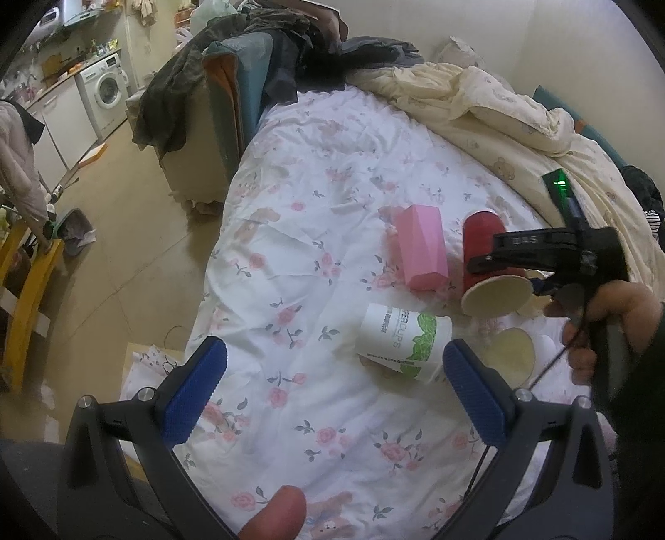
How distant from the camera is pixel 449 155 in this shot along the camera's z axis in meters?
0.502

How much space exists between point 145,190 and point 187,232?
48.7 cm

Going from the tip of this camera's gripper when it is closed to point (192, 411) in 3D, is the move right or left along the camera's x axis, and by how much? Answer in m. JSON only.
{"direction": "left", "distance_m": 0.052}

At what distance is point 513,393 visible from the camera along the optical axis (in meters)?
0.063

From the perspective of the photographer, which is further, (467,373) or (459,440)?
(459,440)

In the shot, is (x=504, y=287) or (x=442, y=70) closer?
(x=504, y=287)

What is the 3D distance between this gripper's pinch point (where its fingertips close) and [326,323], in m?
0.141

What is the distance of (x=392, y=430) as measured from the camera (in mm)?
209

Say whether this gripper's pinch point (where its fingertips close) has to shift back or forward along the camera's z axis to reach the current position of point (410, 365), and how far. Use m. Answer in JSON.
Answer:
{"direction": "forward", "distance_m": 0.079}

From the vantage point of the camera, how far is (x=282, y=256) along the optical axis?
0.919ft

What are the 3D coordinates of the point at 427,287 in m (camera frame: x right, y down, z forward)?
(0.113, 0.025, 0.295)

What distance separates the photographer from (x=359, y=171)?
42.0 centimetres

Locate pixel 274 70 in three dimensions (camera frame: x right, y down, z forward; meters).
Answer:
(-0.157, -0.519, 0.516)

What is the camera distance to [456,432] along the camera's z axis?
20.9 cm

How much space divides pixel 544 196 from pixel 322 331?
1.718 feet

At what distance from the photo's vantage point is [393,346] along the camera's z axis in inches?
8.37

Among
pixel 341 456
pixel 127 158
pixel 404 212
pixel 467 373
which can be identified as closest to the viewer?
pixel 467 373

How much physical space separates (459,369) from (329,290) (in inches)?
8.29

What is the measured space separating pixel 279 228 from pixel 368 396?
0.210 m

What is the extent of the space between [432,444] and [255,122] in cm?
59.4

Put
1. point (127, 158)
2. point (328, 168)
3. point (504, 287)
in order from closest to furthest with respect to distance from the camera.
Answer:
1. point (504, 287)
2. point (328, 168)
3. point (127, 158)

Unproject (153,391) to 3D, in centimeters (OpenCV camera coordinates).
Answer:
(-6.3, 4.3, 6.5)

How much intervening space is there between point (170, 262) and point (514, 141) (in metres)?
1.145

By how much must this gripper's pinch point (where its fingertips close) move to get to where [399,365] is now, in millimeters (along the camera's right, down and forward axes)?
(60, 55, 84)

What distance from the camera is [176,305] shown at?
2.421 feet

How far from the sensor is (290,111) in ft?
1.557

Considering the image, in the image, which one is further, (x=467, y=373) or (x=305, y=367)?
(x=305, y=367)
